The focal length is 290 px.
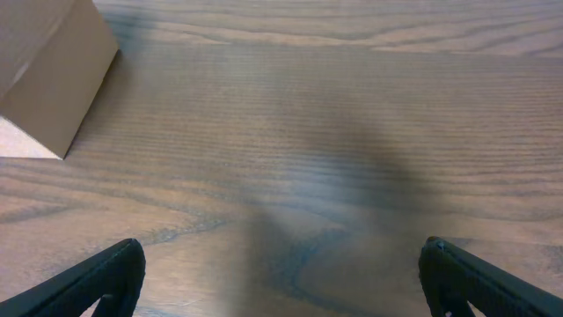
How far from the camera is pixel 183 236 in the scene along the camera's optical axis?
0.622 ft

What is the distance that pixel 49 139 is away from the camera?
20.9cm

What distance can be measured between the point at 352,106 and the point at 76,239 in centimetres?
22.7

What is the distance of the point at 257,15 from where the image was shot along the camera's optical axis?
30.8cm

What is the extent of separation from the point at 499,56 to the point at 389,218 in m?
0.20

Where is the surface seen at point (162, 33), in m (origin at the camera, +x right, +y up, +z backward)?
(-0.122, 0.129, -0.297)

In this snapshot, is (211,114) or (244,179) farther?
(211,114)

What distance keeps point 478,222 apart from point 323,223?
0.10 metres

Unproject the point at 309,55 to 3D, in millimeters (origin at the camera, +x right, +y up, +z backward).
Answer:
(29, 97, -274)

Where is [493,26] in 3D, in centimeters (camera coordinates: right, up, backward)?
(21.9, 13.3, -28.8)

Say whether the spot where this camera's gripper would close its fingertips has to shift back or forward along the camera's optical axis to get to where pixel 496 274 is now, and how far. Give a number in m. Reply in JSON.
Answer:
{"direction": "back", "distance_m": 0.025}

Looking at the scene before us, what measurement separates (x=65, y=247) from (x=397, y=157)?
0.788 ft

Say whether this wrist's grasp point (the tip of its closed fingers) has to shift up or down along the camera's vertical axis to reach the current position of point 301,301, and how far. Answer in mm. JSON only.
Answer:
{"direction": "down", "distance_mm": 50}

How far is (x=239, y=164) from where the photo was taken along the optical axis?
0.709ft

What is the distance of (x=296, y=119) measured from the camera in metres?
0.24

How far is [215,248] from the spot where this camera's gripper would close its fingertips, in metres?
0.10

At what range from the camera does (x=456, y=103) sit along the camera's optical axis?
0.788ft

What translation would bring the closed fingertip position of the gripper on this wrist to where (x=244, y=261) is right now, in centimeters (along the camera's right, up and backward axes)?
(-2.1, -3.1, -8.6)

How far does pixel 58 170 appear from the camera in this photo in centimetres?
21.7

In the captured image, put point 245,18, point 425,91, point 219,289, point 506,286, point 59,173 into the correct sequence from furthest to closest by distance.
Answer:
point 245,18 → point 425,91 → point 59,173 → point 219,289 → point 506,286

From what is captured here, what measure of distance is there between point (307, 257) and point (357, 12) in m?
0.26

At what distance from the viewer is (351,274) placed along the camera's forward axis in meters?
0.17

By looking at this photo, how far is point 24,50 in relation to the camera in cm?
18.5

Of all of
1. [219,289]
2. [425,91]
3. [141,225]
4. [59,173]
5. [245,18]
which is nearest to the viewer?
[219,289]

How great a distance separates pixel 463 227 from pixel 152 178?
0.22 m

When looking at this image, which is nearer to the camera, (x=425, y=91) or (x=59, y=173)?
(x=59, y=173)

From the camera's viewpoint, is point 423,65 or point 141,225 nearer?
point 141,225
